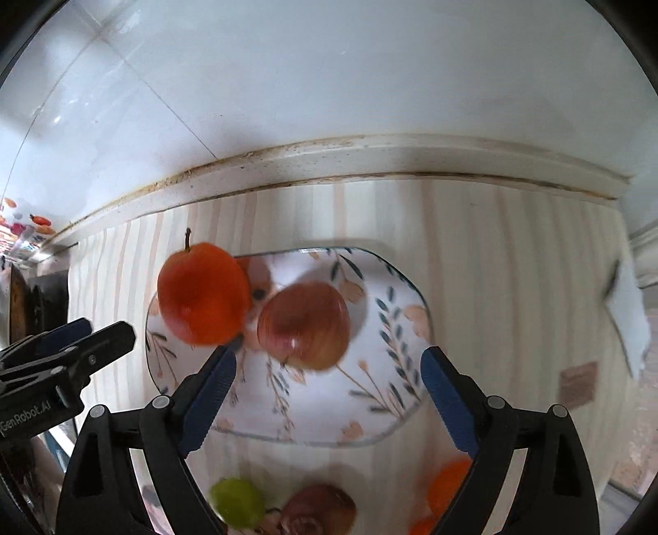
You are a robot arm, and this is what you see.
[request] Which direction, right or left from the camera's perspective, does the apple travel if someone pushes it directly toward the orange at pixel <204, 294>?
[reply] Left.
[request] If a crop mistakenly cut the orange at pixel <204, 294> out of the photo, which half was removed, left or right?
[reply] Left.
